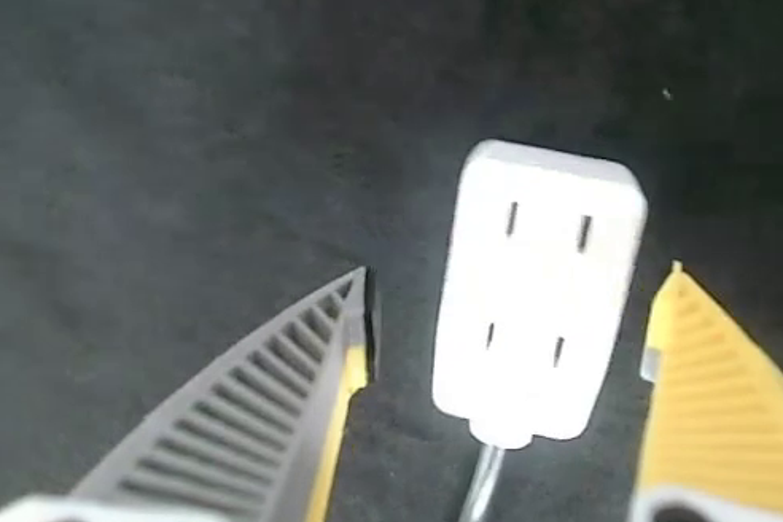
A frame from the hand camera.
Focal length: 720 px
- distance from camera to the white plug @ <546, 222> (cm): 13
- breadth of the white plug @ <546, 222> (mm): 31
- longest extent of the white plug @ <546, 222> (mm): 59
